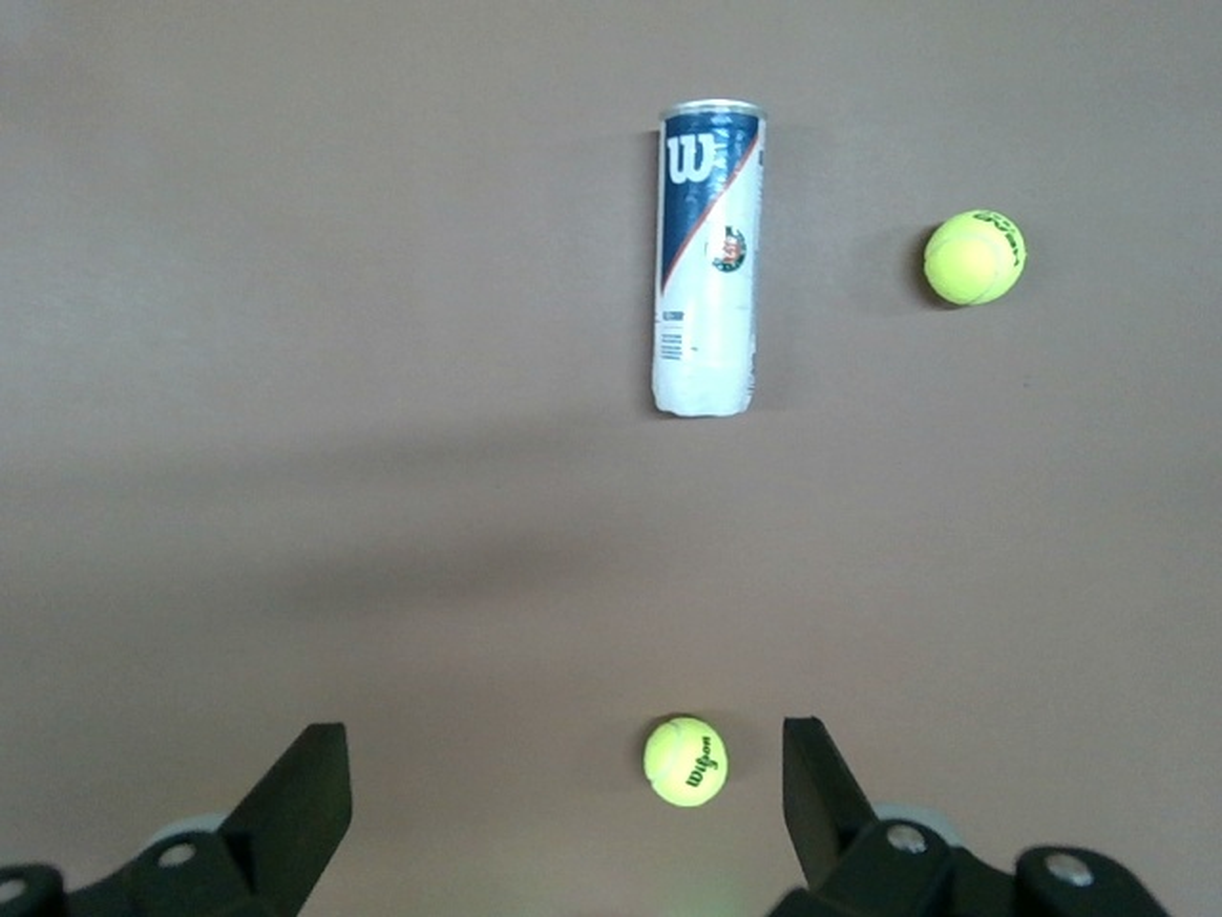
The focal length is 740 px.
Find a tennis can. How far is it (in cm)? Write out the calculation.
Pixel: (711, 142)
Endpoints: (704, 416), (713, 101)
Apparent span = √((713 - 704)² + (416 - 101)²) = 315 px
True span ≈ 21.0 cm
Depth = focal length · true span / apparent span = 740 · 21.0 / 315 = 49.3 cm
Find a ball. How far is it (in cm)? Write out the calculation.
Pixel: (978, 249)
Endpoints: (950, 221), (1000, 295)
Apparent span = √((1000 - 950)² + (295 - 221)²) = 89 px
True span ≈ 6.4 cm
Depth = focal length · true span / apparent span = 740 · 6.4 / 89 = 53.2 cm
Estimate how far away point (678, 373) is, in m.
0.52
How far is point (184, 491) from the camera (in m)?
0.61
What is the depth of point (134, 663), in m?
0.64
